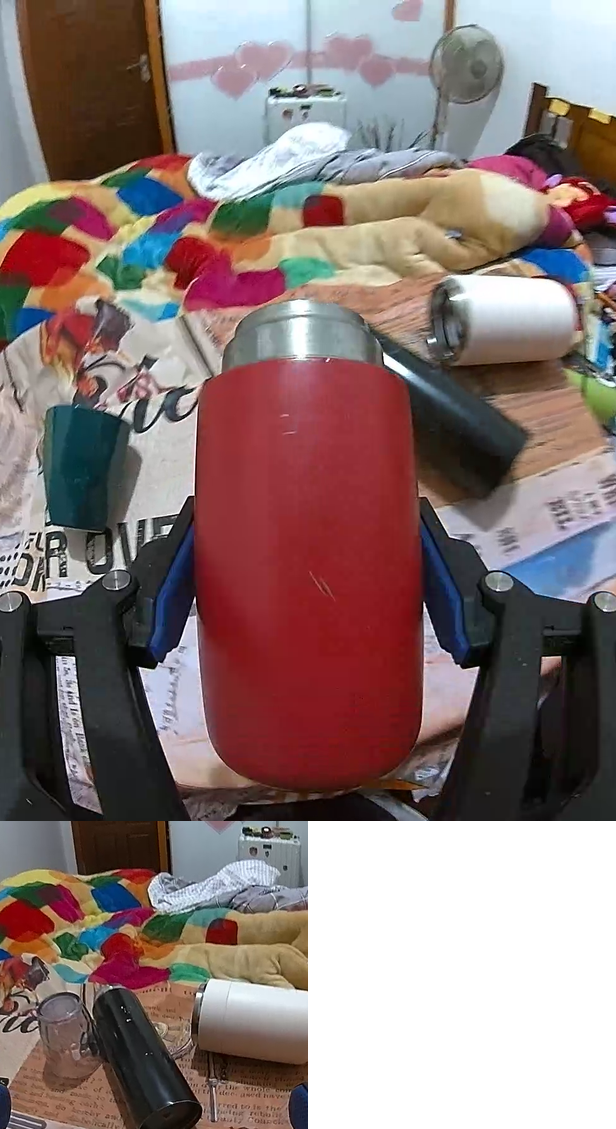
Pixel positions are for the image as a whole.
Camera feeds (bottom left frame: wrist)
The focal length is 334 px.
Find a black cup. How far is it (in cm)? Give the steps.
Location: (144, 1062)
Edges: (116, 1078), (166, 1048)
Size in the image = sqrt((166 - 116)^2 + (1078 - 1048)^2) = 58 px
True size: about 5.8 cm
Distance = focal length * true size / size in the image = 334 * 5.8 / 58 = 33.4 cm
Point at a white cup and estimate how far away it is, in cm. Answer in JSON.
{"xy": [257, 1021], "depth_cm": 32.8}
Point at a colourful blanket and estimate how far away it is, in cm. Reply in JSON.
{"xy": [157, 938], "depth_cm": 85.2}
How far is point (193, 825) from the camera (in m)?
1.955
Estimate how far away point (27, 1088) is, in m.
0.372
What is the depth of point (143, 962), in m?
0.763
